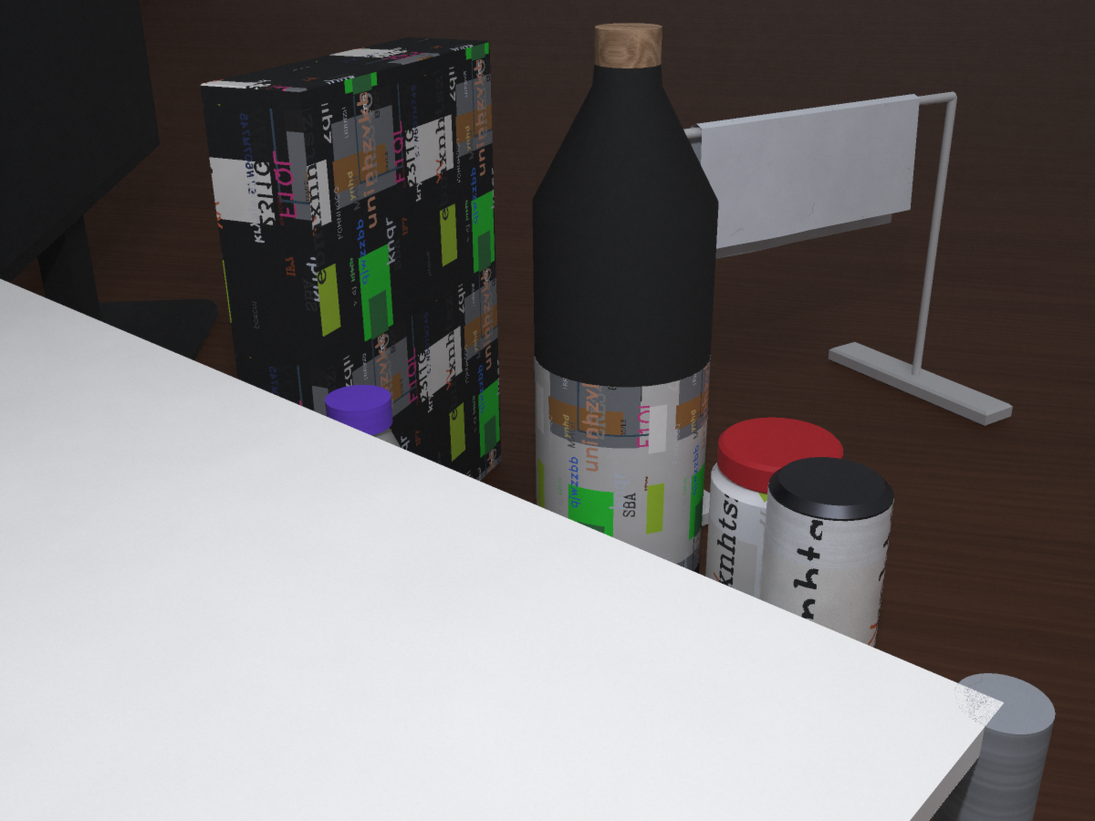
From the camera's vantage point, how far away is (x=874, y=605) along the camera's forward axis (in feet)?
1.652

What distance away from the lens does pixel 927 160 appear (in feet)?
5.545

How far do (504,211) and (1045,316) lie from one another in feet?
2.147

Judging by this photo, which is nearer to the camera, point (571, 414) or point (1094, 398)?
point (571, 414)

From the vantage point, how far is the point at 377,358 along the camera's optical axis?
2.079 feet

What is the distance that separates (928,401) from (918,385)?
0.015 meters

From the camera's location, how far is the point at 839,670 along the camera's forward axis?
226 mm

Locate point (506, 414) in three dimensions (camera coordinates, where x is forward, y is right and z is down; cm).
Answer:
(88.7, -3.1, 0.3)

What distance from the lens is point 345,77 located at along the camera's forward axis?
0.565 metres

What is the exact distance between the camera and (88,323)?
0.411 metres

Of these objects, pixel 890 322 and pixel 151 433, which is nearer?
pixel 151 433

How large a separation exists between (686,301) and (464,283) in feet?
0.719

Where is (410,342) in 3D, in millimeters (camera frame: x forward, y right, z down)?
(665, -79, -39)

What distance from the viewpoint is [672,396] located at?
548 mm

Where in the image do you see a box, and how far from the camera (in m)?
(366, 235), 0.603 m

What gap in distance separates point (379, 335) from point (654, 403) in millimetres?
171

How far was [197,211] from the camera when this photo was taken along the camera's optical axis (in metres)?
1.457

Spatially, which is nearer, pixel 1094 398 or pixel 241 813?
pixel 241 813
